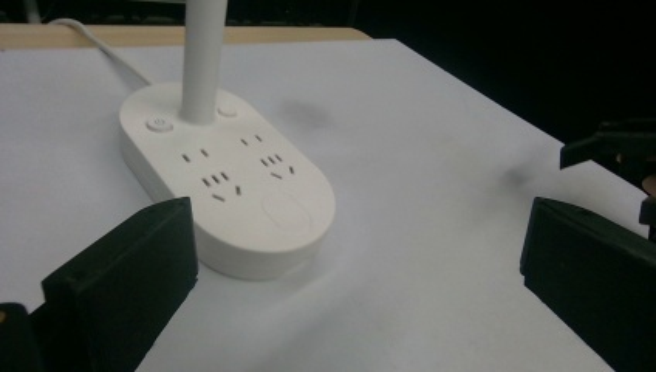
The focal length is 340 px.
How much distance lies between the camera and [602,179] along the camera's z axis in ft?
1.603

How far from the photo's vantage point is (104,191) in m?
0.209

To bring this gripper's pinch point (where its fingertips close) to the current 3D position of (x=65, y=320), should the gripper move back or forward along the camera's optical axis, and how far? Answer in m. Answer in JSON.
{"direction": "back", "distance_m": 0.060}

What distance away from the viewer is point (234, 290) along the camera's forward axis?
7.43 inches

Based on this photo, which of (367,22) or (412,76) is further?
(367,22)

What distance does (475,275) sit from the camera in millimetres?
260

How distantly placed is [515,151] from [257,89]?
1.170ft

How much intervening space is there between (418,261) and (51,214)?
0.237 meters

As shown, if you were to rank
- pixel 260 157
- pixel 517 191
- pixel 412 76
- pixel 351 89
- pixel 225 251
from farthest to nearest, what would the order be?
pixel 412 76 > pixel 351 89 > pixel 517 191 > pixel 260 157 > pixel 225 251

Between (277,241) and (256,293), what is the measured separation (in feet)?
0.113

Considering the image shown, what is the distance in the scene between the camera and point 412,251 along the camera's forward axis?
0.256 m

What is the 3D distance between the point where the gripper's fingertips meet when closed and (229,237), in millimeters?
94

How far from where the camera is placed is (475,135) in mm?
456

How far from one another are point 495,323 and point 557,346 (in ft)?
0.160

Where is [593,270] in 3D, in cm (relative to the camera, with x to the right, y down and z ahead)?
(5.5, 1.7, 6.8)

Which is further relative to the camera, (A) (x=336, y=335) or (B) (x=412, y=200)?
(B) (x=412, y=200)

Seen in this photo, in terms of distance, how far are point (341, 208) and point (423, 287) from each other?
8.4 cm

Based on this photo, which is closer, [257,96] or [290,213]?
[290,213]

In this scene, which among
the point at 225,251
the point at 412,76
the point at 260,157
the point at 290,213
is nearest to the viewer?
the point at 225,251

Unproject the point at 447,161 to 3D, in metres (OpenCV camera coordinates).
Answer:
(0.137, -0.026, 0.376)

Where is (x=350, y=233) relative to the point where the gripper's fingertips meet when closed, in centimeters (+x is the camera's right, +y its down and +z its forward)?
(0.7, 2.9, 13.8)

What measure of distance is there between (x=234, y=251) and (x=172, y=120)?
0.113 metres

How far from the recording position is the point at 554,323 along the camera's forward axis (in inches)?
9.79

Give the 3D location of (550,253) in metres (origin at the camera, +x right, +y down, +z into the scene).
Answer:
(0.052, 0.016, 0.077)

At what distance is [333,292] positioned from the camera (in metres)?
0.209

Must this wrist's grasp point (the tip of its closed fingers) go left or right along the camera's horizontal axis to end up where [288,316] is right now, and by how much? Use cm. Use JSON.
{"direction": "left", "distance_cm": 3.2}

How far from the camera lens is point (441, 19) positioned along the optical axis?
3.559 feet
